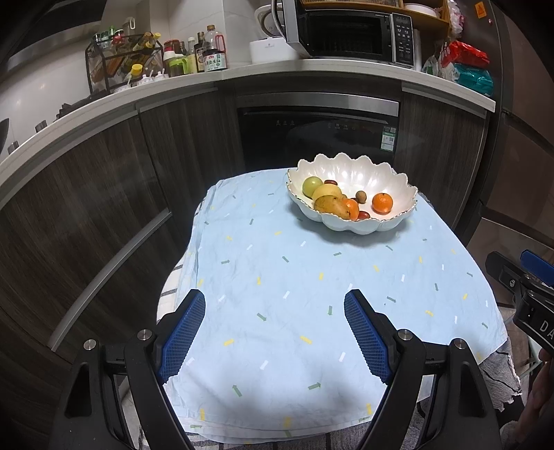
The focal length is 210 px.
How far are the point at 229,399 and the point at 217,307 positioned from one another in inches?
5.34

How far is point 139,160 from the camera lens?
18.32 inches

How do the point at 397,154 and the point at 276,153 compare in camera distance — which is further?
the point at 276,153

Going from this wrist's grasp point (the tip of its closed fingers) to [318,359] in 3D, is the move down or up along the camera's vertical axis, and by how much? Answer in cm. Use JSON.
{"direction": "down", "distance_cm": 11.6}

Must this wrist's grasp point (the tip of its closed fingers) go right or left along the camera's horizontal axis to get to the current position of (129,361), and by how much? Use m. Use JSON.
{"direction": "left", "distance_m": 0.051}

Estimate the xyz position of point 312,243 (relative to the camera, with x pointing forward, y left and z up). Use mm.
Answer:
(381, -69, -14)

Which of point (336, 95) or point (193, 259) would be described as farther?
point (336, 95)

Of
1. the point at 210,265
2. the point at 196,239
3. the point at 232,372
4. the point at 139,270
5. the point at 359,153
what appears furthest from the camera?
the point at 359,153

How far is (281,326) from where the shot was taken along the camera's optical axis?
0.869 ft

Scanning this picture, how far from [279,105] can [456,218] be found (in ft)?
2.59

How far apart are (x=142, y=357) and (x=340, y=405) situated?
0.741 feet

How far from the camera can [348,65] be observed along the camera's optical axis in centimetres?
44.4

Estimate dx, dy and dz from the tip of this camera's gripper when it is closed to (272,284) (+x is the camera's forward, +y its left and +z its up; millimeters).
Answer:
(188, 2, -39)

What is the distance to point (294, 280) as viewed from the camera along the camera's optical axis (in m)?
0.32

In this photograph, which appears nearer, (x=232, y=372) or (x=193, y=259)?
(x=232, y=372)

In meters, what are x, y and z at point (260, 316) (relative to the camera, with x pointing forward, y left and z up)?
(0.279, 0.019, -0.111)

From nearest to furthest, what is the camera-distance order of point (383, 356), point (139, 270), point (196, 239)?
point (383, 356), point (196, 239), point (139, 270)

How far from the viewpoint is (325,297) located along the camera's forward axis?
29.3cm

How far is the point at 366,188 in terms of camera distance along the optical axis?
1.607 feet

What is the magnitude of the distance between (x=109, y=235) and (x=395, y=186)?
72.3 cm

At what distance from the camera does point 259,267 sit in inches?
13.60

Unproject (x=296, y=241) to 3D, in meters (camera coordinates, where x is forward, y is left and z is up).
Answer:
(0.389, -0.040, -0.010)

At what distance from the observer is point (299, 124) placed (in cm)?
67.1

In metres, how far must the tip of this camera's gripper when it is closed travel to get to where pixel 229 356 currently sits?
0.17

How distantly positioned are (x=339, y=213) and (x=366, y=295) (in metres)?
0.15

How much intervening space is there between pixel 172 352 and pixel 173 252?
68.2 centimetres

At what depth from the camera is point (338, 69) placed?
465 millimetres
